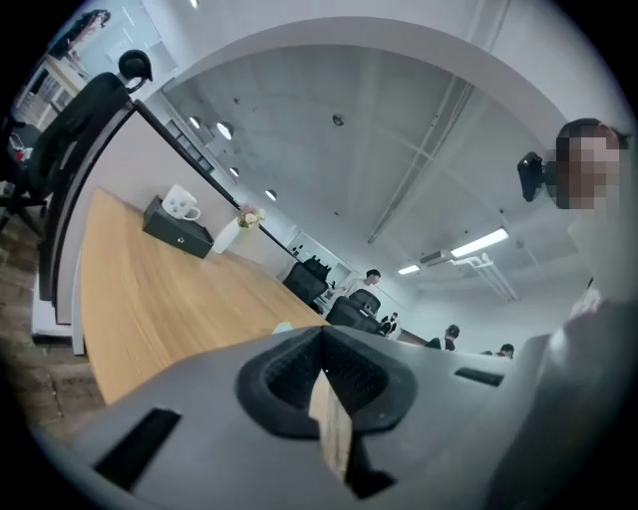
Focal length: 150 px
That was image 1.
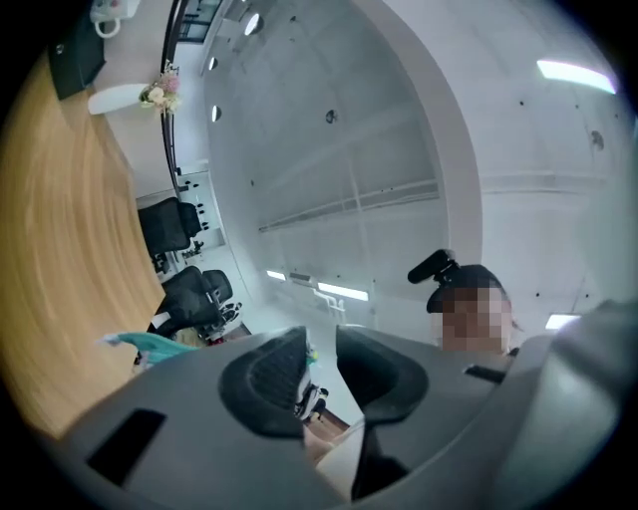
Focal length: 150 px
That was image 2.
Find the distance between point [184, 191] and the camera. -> Close to 4.38 m.
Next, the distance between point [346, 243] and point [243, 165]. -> Around 4.49 m, point to point.
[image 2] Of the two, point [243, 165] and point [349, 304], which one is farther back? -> Point [243, 165] is farther.
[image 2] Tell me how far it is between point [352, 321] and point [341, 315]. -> Straight line: 0.43 m.
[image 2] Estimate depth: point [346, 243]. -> Estimated at 3.03 m.
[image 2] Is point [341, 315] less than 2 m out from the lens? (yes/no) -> No
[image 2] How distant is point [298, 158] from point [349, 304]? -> About 3.47 m.
